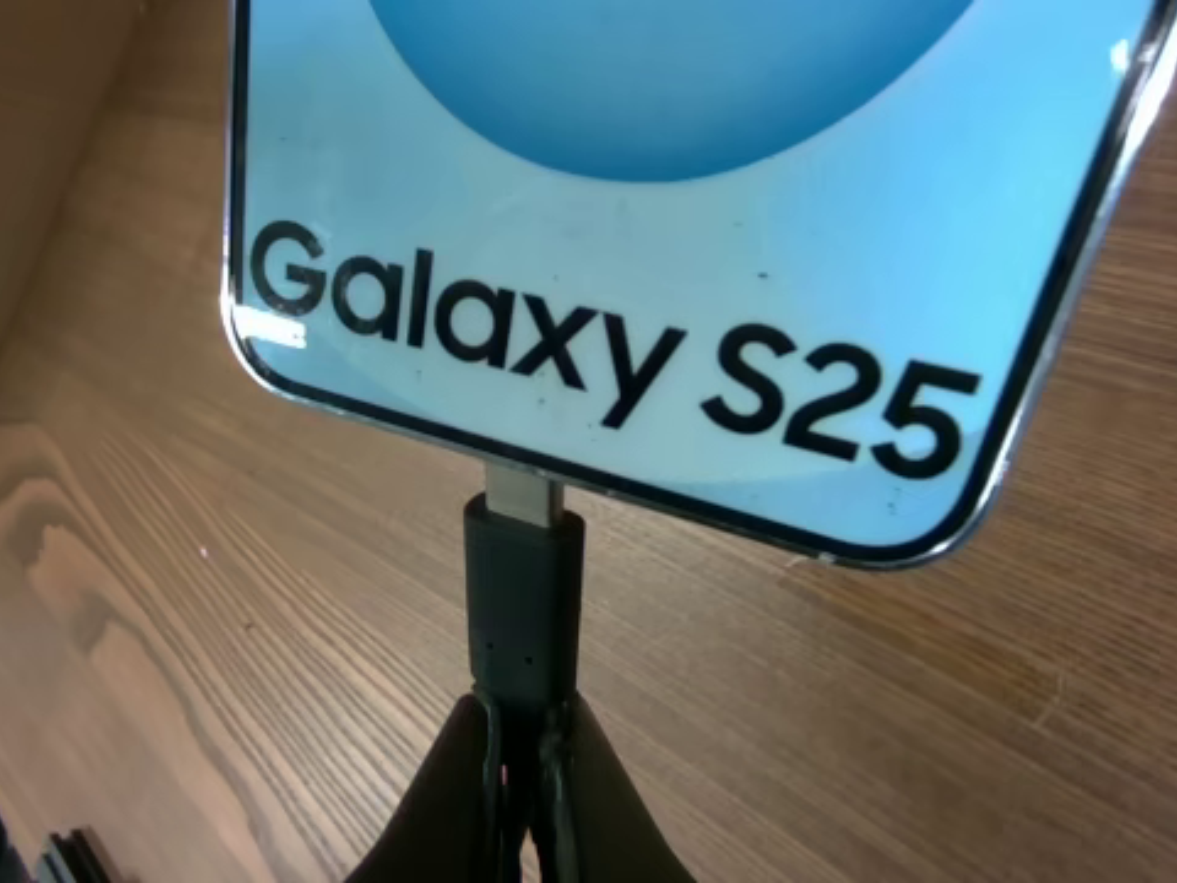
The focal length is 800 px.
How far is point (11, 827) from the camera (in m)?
0.55
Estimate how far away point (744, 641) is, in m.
0.30
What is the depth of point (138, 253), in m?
0.61
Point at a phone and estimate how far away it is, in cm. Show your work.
Pixel: (660, 244)
Edge pixels: (224, 283), (1080, 283)
Size in pixels = 1080 - 224 = 856 px
Actual size ≈ 6.5 cm
Depth = focal length · actual size / size in pixels = 800 · 6.5 / 856 = 6.1 cm
